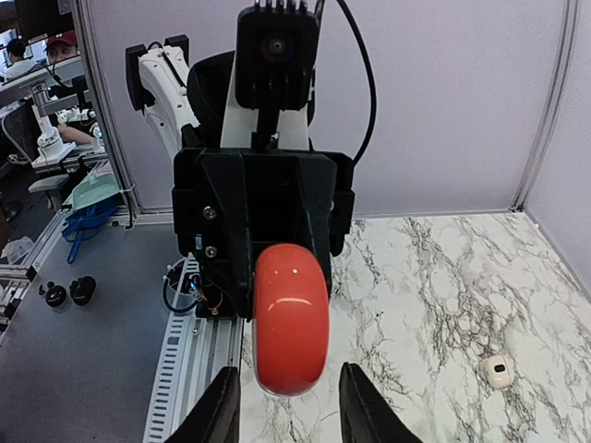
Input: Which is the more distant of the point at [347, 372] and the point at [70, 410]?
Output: The point at [70, 410]
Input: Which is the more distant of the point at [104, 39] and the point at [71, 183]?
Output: The point at [71, 183]
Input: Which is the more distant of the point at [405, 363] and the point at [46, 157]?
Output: The point at [46, 157]
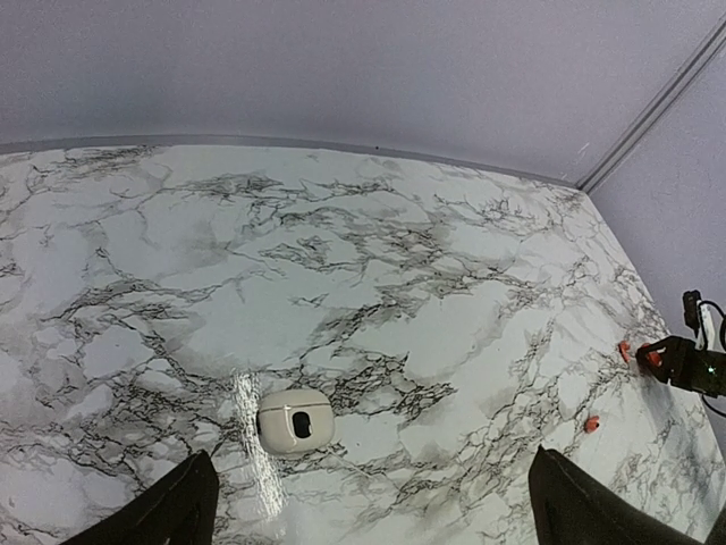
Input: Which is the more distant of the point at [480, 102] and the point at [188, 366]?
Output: The point at [480, 102]
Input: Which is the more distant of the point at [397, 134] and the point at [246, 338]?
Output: The point at [397, 134]
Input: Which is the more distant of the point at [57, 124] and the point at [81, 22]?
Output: The point at [57, 124]
